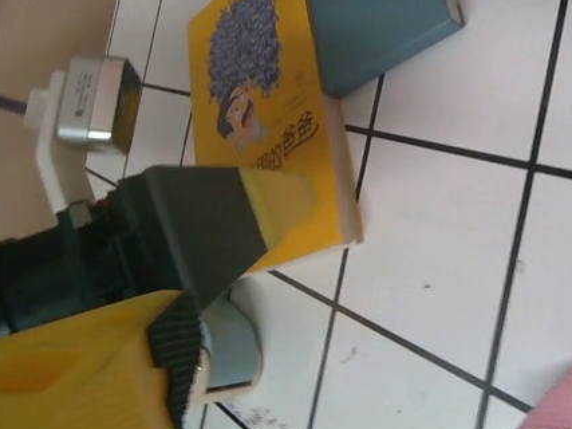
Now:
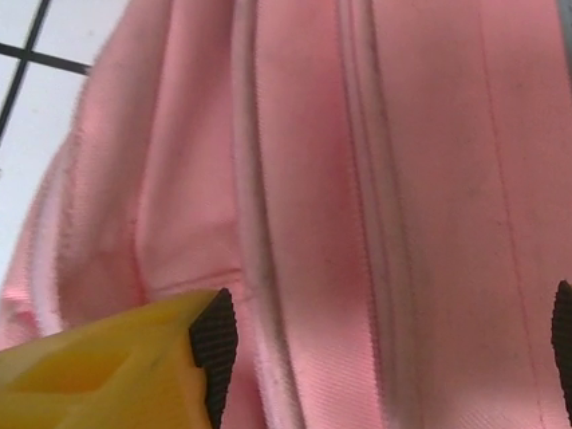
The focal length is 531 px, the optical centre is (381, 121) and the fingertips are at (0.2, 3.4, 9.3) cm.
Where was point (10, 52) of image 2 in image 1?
[519, 165]
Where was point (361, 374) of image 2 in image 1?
out of view
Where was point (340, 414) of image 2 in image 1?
out of view
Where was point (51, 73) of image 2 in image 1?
[552, 180]
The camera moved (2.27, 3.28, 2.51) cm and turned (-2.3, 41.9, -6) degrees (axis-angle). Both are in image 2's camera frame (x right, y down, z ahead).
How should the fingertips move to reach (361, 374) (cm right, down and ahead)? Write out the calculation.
Match in image 1: out of view, so can't triangulate
Depth ≈ 12.7 cm
Right of the camera = (x - centre x) * depth / focal length = (361 - 381) * 12.7 / 531 = -0.5 cm
Down from the camera = (y - centre y) * depth / focal length = (374 - 121) * 12.7 / 531 = 6.1 cm
From the fingertips = (right, down, depth) - fingertips = (-0.5, 6.1, 12.7) - (0.2, 3.4, 9.3) = (-0.7, 2.7, 3.4) cm
If I closed now, would that point be between the fingertips? no
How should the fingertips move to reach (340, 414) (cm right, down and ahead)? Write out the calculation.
Match in image 1: out of view, so can't triangulate
Depth ≈ 12.6 cm
Right of the camera = (x - centre x) * depth / focal length = (340 - 381) * 12.6 / 531 = -1.0 cm
Down from the camera = (y - centre y) * depth / focal length = (414 - 121) * 12.6 / 531 = 7.0 cm
From the fingertips = (right, down, depth) - fingertips = (-1.0, 7.0, 12.6) - (0.2, 3.4, 9.3) = (-1.2, 3.6, 3.3) cm
If I closed now, would that point be between the fingertips? no
